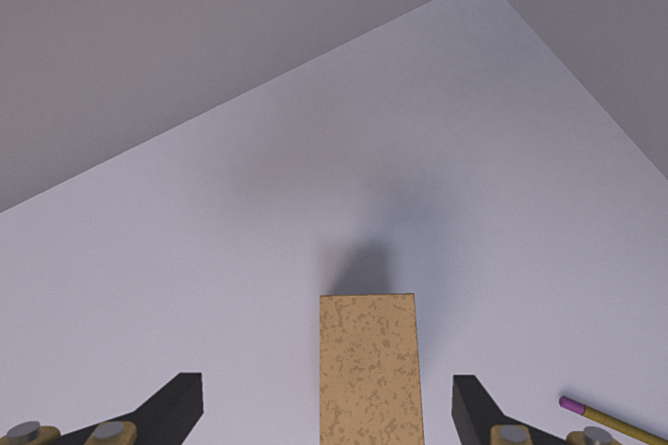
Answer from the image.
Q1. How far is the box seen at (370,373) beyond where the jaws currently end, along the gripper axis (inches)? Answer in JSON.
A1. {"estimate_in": 3.3}

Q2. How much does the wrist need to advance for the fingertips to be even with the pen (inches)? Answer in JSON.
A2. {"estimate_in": 5.6}

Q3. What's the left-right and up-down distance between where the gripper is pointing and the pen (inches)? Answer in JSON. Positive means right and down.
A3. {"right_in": 6.6, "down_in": 4.1}

